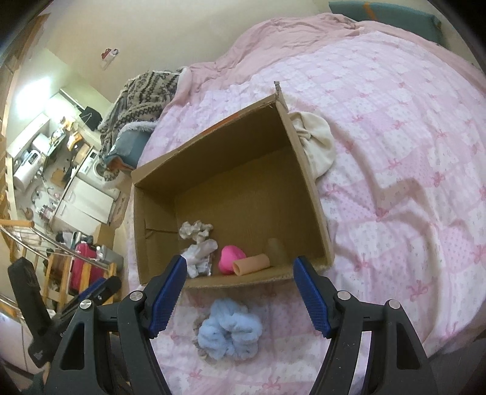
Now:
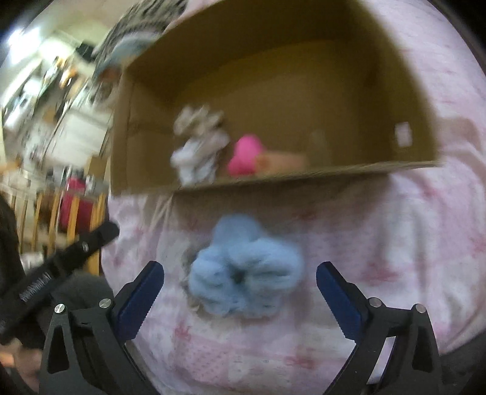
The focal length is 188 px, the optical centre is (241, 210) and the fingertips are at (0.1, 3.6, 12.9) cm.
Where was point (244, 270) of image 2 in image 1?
[229, 331]
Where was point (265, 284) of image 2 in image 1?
[240, 338]
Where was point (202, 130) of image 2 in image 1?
[198, 239]
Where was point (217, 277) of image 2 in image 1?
[214, 335]
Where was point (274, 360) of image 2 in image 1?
[256, 386]
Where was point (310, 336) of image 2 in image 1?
[278, 369]
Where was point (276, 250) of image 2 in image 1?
[242, 319]
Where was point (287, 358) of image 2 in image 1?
[264, 384]
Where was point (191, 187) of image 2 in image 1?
[194, 287]
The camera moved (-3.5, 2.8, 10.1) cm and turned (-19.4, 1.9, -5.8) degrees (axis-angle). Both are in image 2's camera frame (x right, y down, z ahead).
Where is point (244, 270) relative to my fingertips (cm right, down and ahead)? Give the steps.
Match in image 1: (229, 331)
Lens distortion: too large to triangulate
Depth by eye ≈ 12.3 cm
Right of the camera ≈ 0.2 cm
Down from the camera ≈ 4.1 cm
From the fingertips = (right, down, depth) − fingertips = (0.2, 4.1, 12.3) − (0.1, 3.6, 12.9) = (0.1, 0.5, -0.6) cm
Between the fingers? yes
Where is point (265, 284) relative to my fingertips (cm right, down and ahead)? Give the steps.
Match in image 1: (240, 338)
Lens distortion: too large to triangulate
Depth by eye ≈ 11.8 cm
Right of the camera ≈ 1.6 cm
Down from the camera ≈ 5.0 cm
From the fingertips = (right, down, depth) − fingertips = (1.6, 5.0, 11.8) − (0.1, 3.6, 12.9) = (1.5, 1.4, -1.1) cm
Between the fingers? yes
